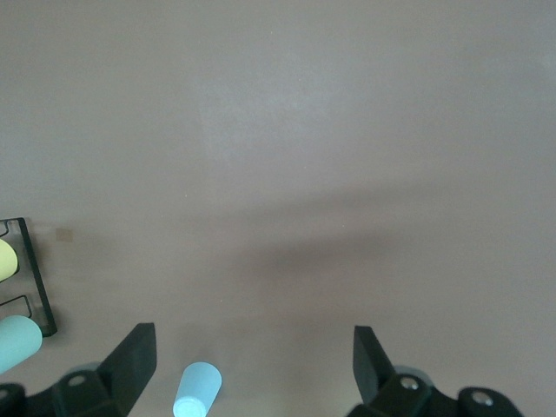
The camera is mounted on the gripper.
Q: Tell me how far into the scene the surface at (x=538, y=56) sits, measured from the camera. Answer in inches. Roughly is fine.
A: 20 in.
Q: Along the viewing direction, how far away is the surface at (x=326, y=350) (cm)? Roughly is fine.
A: 62 cm.
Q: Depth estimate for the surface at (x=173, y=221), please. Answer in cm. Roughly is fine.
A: 58 cm.
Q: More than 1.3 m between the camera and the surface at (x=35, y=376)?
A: No.
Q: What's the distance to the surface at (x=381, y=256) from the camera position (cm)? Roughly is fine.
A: 58 cm.
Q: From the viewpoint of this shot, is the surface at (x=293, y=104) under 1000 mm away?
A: Yes.
